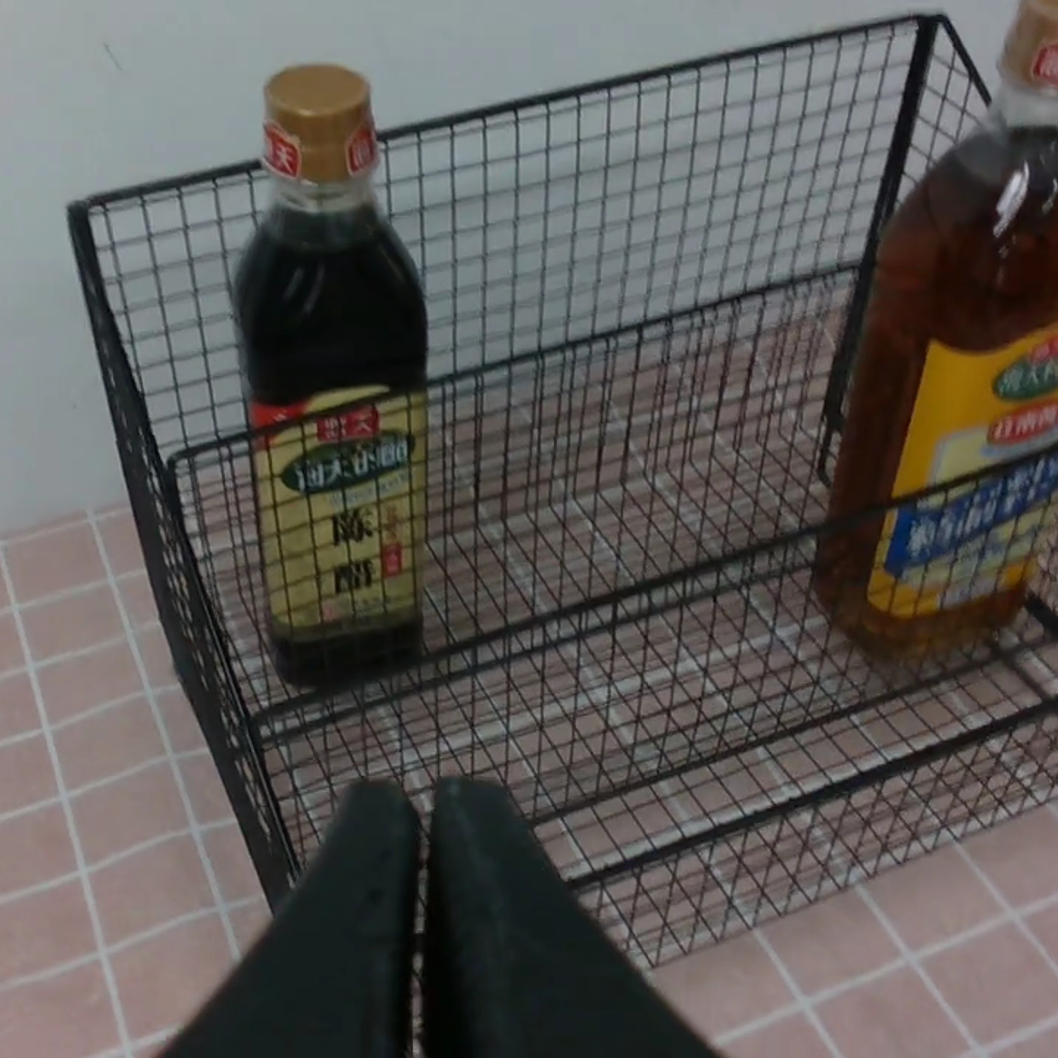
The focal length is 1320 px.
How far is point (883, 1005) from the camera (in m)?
0.494
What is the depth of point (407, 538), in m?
0.521
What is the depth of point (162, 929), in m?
0.523
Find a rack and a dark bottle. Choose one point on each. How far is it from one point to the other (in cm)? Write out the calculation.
Rack: at (641, 215), depth: about 69.9 cm
Dark bottle: at (326, 288), depth: about 43.2 cm
Difference across the image: about 17.6 cm
Depth difference = 69.9 - 43.2 = 26.7 cm
Distance = sqrt(difference across the image^2 + depth difference^2) = sqrt(17.6^2 + 26.7^2) = 32.0 cm
